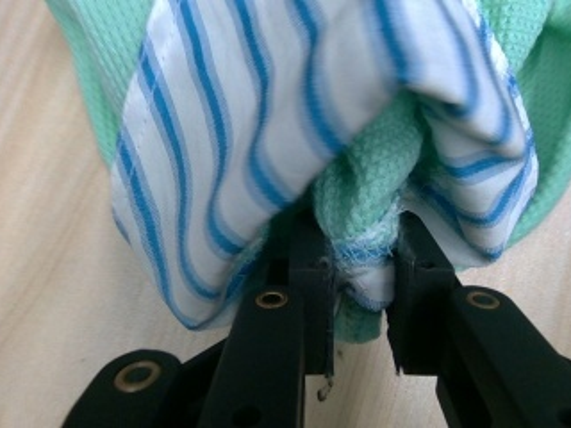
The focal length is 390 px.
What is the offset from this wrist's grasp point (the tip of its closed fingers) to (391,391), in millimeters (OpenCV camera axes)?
(13, 46, 3)

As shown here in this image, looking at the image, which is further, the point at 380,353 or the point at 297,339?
the point at 380,353

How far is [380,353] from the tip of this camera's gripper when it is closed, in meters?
0.04

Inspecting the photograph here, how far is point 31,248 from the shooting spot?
0.13m

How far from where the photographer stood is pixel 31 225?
0.424 feet

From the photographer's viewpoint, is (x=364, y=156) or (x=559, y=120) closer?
(x=364, y=156)

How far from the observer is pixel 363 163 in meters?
0.07

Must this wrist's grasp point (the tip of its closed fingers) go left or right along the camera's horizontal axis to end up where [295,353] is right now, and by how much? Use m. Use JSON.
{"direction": "left", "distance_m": 0.018}

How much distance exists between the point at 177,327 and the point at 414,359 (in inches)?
2.97

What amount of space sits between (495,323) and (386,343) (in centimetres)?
6.0

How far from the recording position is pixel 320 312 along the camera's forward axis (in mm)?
73

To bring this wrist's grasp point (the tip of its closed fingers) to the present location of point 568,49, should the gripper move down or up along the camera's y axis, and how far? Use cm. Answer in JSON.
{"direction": "up", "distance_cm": 5.4}

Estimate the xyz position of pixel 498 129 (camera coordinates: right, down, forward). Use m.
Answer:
(0.034, -0.013, 0.059)

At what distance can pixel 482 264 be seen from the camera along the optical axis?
9.3cm

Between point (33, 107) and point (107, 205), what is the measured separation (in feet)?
0.14

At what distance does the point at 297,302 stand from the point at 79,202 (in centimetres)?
9.2

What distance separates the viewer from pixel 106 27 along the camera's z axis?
0.285 ft

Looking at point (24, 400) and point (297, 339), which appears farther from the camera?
point (24, 400)

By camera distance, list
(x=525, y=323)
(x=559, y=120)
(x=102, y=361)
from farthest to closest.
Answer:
(x=102, y=361) > (x=559, y=120) > (x=525, y=323)

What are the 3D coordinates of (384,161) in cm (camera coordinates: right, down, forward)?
(2.0, -1.0, 7.5)

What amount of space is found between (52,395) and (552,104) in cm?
16.6

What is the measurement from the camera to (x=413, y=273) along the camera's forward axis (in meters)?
0.07

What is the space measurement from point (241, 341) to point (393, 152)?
4.4 centimetres

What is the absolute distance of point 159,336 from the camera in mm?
122

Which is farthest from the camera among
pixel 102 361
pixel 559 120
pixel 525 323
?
pixel 102 361

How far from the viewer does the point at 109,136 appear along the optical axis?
0.12 metres

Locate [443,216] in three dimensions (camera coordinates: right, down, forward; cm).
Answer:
(3.8, 0.1, 9.1)
